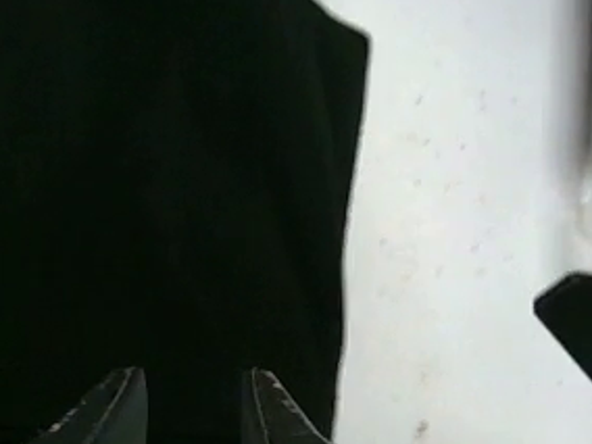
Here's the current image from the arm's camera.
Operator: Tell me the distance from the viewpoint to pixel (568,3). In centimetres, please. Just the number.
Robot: 58.8
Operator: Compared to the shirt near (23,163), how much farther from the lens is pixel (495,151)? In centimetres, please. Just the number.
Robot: 26.8
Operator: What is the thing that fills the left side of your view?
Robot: It looks like a piece of black cloth, possibly a garment.
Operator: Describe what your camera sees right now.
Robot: A large piece of black fabric lies over a whitish surface with small specks, with gripper fingertips at the bottom edge and part of another dark object at the right edge.
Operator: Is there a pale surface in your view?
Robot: Yes, a pale, speckled surface is in view.
